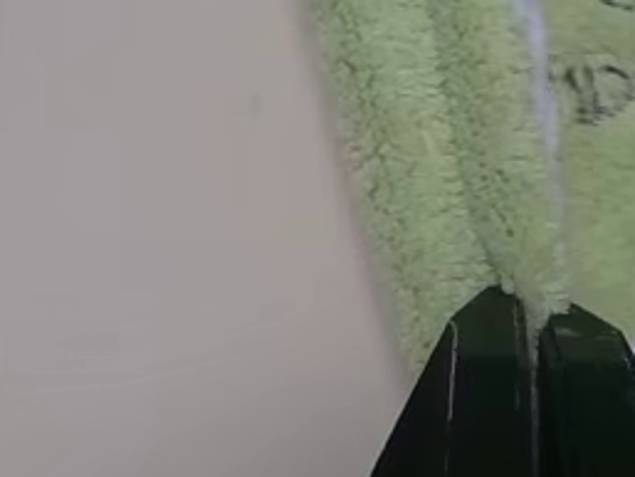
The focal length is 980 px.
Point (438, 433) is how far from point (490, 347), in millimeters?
16 millimeters
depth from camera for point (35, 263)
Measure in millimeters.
140 millimeters
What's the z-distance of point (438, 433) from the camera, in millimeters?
96 millimeters
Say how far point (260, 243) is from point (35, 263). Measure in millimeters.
31 millimeters
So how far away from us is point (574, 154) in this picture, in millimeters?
147 millimeters
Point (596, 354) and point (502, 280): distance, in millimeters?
27 millimeters
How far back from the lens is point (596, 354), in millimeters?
105 millimeters
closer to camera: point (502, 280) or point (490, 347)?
Point (490, 347)
